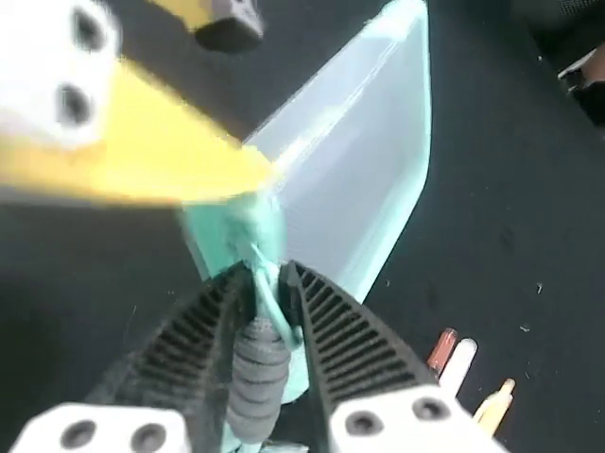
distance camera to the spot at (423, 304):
302 millimetres
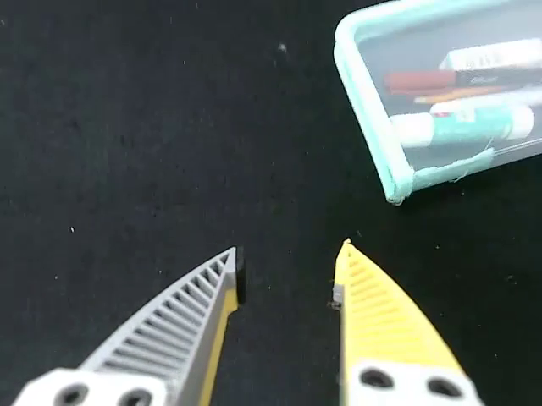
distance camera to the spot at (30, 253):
218 millimetres
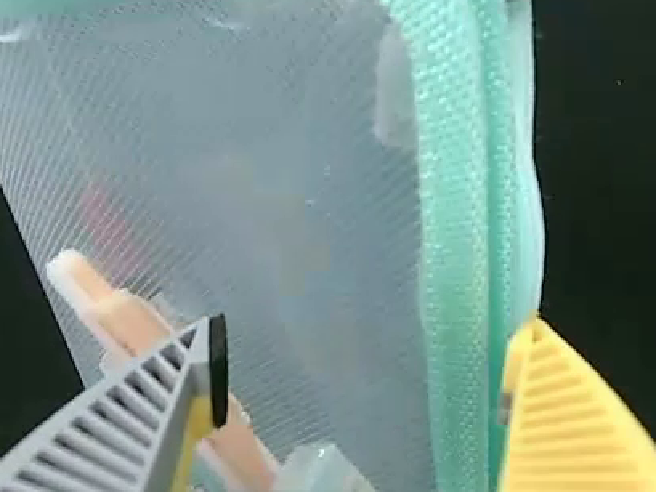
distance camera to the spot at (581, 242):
397 millimetres
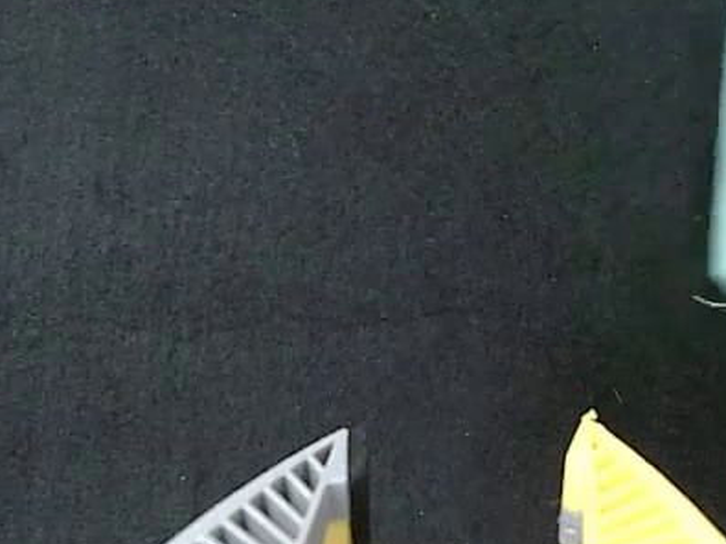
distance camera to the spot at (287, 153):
239 millimetres
